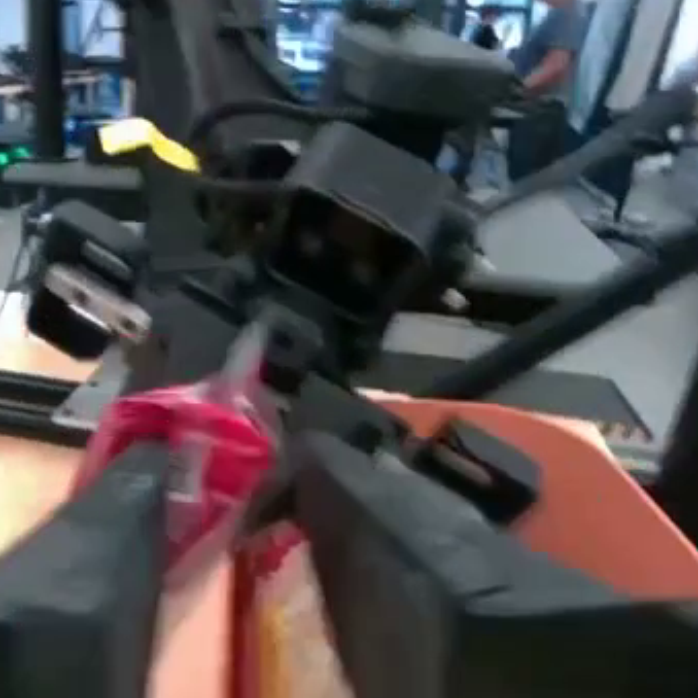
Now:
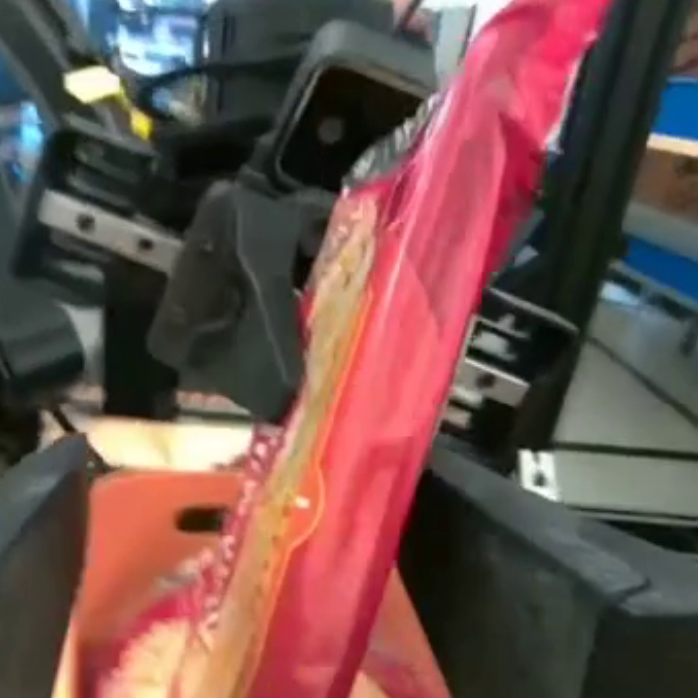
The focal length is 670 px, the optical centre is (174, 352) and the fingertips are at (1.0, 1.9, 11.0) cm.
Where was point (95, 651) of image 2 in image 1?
[256, 557]
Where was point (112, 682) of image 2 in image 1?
[270, 581]
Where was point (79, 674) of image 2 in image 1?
[234, 581]
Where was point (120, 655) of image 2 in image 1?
[277, 561]
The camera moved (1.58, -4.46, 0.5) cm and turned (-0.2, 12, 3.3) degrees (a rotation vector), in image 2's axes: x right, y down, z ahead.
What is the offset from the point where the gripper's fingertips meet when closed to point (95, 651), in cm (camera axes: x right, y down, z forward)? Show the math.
Same point in image 1: (256, 557)
Lens distortion: small
With the camera's turn undone = (256, 557) rotated by (0.2, -12, -3.3) degrees = (127, 552)
Shift in y = 552 - 651 = -99 px
Pixels from centre = 552 - 352 = 200 px
Depth = (focal length * move down - pixels from centre * move ahead) / shift = (670 * (-4.46) - 200 * 0.5) / (-99) = (-2988.2 - 100) / (-99) = -3088.2 / (-99) = 31.2 cm
Right of the camera ≈ -3.7 cm
Down from the camera ≈ 14.1 cm
From the fingertips = (right, down, depth) - fingertips = (-3.7, 14.1, 31.2) - (1.0, 1.9, 11.0) = (-4.7, 12.2, 20.2) cm
Between the fingers? no
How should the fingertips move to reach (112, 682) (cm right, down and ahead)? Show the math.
Same point in image 1: (270, 581)
Lens distortion: small
With the camera's turn undone = (270, 581) rotated by (0.2, -12, -3.3) degrees = (142, 574)
Shift in y = 574 - 682 = -108 px
Pixels from centre = 574 - 352 = 222 px
Depth = (focal length * move down - pixels from centre * move ahead) / shift = (670 * (-4.46) - 222 * 0.5) / (-108) = (-2988.2 - 111) / (-108) = -3099.2 / (-108) = 28.7 cm
Right of the camera ≈ -2.7 cm
Down from the camera ≈ 14.3 cm
From the fingertips = (right, down, depth) - fingertips = (-2.7, 14.3, 28.7) - (1.0, 1.9, 11.0) = (-3.7, 12.4, 17.7) cm
Between the fingers? no
